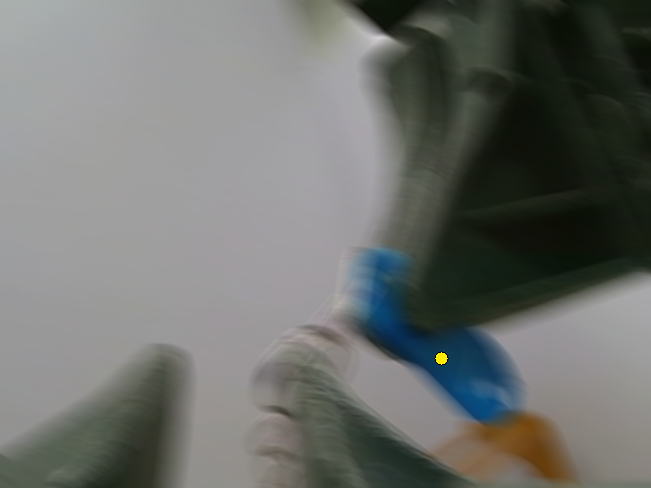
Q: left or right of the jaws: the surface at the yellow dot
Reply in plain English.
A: In the photo, the surface at the yellow dot is found to the right of the gripper.
